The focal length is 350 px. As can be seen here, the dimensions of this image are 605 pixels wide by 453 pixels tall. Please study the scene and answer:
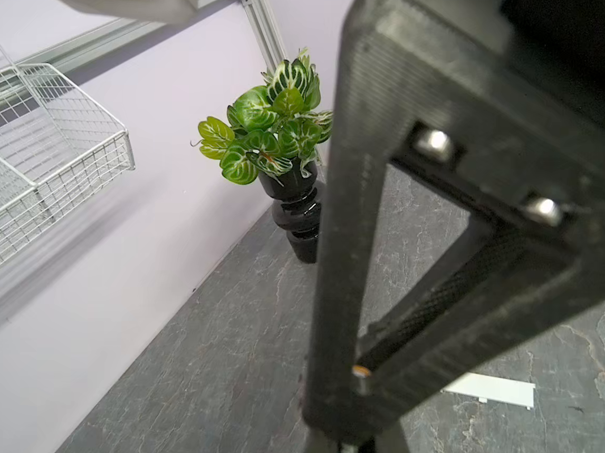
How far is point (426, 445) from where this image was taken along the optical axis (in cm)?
34.6

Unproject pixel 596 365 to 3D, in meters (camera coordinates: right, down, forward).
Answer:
(0.302, 0.134, 0.331)

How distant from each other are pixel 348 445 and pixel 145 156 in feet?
2.070

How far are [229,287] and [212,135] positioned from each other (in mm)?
303

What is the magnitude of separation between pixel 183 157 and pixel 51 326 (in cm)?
31.5

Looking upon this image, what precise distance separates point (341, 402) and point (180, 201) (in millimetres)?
650

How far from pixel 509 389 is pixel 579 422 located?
0.064 meters

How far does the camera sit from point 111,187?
60.0 cm

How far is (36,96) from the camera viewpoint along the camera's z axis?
504mm

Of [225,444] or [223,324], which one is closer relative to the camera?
[225,444]

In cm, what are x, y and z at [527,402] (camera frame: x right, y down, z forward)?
(22.7, 16.6, 33.2)

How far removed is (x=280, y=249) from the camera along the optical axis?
0.677 m

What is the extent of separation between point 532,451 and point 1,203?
25.56 inches

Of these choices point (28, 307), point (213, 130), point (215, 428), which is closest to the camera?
point (213, 130)

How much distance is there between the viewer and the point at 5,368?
51.5 cm

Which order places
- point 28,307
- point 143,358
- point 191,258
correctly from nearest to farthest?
point 28,307 < point 143,358 < point 191,258

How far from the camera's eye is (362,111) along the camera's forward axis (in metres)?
0.050

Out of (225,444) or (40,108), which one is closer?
(225,444)

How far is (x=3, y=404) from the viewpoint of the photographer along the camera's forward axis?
0.515 metres

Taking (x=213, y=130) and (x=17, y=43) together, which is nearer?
(x=213, y=130)

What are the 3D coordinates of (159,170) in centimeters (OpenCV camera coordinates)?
(-24.1, -9.0, 64.8)

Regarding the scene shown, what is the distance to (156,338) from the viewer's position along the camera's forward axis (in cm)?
62.6

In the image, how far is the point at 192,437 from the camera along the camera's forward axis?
46.1 centimetres
